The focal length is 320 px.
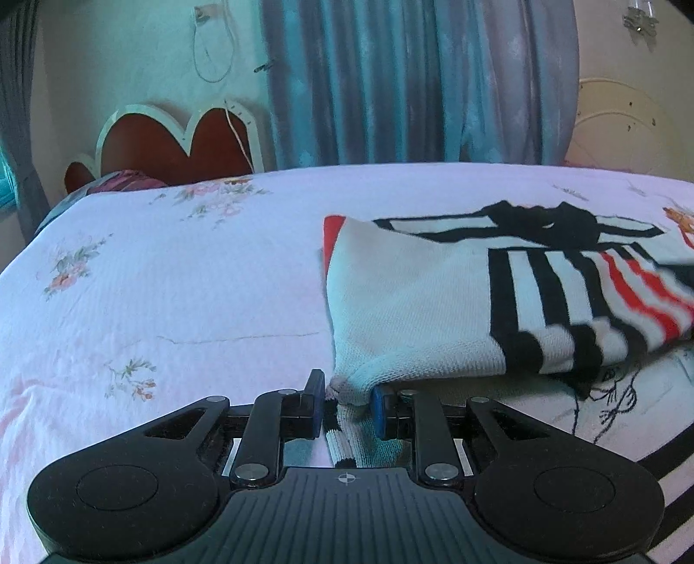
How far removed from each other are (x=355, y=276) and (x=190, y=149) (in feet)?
5.484

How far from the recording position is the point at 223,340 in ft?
0.711

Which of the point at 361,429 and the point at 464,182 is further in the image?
the point at 464,182

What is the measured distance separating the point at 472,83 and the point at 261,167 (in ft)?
3.678

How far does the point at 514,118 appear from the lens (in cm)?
120.8

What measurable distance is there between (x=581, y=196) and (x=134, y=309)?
54.0cm

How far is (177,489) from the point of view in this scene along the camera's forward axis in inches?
1.99

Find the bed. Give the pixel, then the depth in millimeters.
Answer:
(173, 282), 278 millimeters

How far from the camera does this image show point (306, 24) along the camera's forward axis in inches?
42.11

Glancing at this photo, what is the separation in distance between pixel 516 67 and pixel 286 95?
3.637ft

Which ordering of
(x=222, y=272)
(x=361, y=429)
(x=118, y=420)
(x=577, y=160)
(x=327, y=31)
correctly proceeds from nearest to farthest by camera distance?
(x=361, y=429), (x=118, y=420), (x=222, y=272), (x=327, y=31), (x=577, y=160)

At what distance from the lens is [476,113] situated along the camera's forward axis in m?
1.242

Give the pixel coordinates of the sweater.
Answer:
(412, 303)

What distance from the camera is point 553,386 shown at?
0.483ft

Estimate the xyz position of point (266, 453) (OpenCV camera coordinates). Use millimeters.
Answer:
(-19, 35, 68)

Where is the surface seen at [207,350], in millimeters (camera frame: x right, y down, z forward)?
(-97, 34, 210)

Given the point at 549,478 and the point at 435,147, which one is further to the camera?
the point at 435,147

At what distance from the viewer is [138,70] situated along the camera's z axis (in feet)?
3.912

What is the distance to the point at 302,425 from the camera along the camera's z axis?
0.095m
